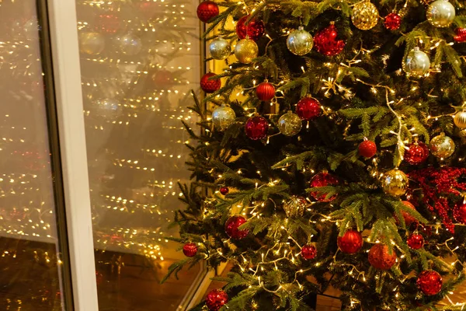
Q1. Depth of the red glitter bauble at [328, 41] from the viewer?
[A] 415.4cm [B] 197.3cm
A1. [B] 197.3cm

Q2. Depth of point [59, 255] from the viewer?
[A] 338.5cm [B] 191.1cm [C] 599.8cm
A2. [B] 191.1cm

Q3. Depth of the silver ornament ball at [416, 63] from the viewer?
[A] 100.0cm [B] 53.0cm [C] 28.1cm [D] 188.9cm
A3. [D] 188.9cm

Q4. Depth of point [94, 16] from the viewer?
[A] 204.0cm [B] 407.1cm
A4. [A] 204.0cm

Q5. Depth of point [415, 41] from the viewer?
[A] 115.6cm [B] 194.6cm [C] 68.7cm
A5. [B] 194.6cm

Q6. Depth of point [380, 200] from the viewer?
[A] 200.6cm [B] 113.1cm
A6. [A] 200.6cm

